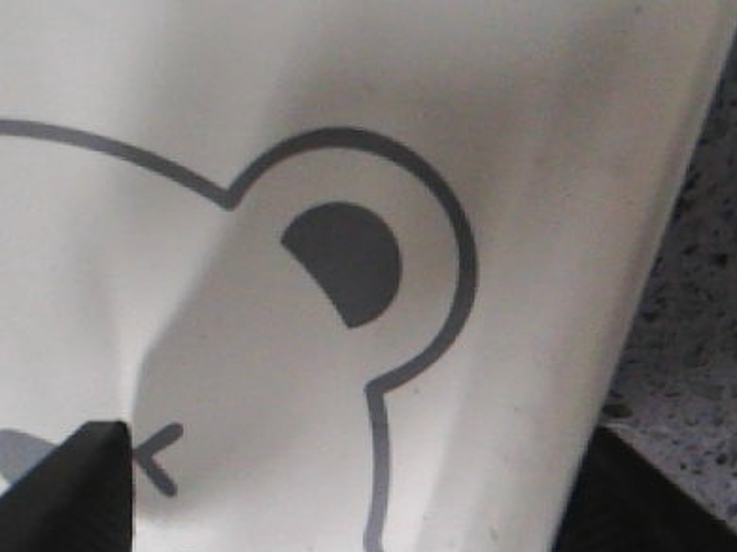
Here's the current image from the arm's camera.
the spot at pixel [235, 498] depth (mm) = 132
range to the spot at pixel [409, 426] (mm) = 126
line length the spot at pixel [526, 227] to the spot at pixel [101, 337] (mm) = 61
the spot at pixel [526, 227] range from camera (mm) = 119
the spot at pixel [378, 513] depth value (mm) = 129
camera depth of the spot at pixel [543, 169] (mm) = 118
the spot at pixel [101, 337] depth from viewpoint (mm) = 132
